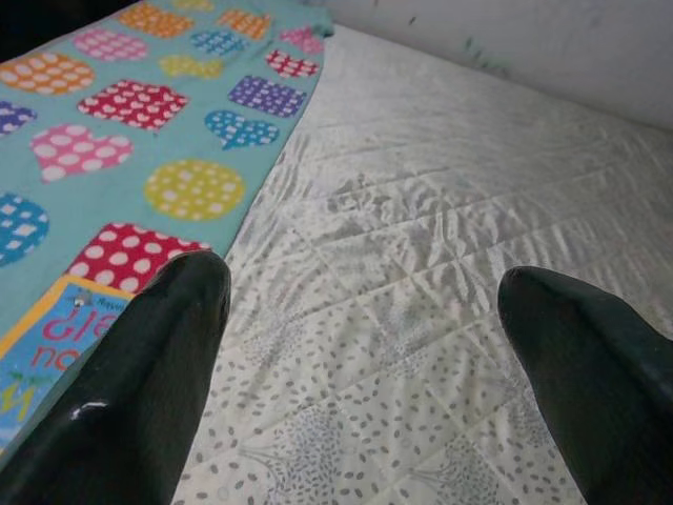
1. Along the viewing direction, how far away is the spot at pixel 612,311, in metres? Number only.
0.071
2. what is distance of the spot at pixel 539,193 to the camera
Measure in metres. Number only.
0.850
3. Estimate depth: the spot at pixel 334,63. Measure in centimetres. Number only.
106.4
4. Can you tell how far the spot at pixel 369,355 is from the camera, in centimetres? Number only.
48.1
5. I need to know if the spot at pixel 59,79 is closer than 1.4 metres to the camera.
yes
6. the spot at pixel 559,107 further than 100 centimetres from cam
yes
